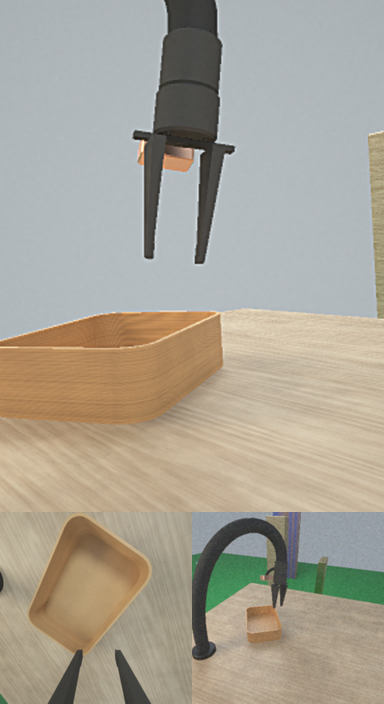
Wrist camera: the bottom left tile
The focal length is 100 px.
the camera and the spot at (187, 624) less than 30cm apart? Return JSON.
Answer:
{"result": true}
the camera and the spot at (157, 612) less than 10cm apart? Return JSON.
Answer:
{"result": false}
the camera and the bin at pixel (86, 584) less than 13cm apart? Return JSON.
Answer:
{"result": false}
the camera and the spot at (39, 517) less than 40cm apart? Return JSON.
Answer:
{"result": true}
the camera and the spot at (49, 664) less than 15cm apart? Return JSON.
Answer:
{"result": false}
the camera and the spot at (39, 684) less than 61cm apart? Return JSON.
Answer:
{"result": true}
